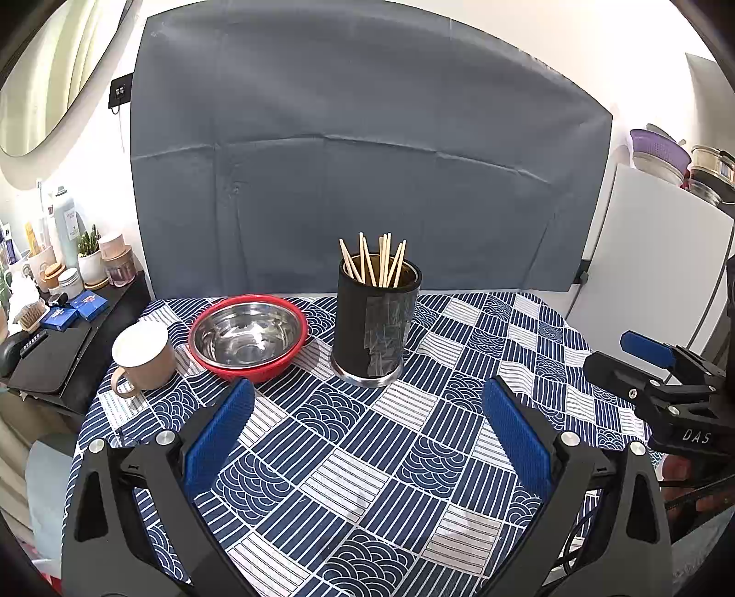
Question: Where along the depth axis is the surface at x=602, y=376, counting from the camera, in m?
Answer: 0.111 m from the camera.

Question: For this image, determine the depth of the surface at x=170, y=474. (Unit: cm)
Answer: Estimated at 5.0 cm.

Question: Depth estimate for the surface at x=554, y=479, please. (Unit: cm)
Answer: Depth: 5.4 cm.

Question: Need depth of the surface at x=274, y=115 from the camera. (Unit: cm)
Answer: About 37.9 cm.

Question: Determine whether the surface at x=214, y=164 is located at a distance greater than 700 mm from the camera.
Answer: no

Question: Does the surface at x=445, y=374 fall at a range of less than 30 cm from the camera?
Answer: no

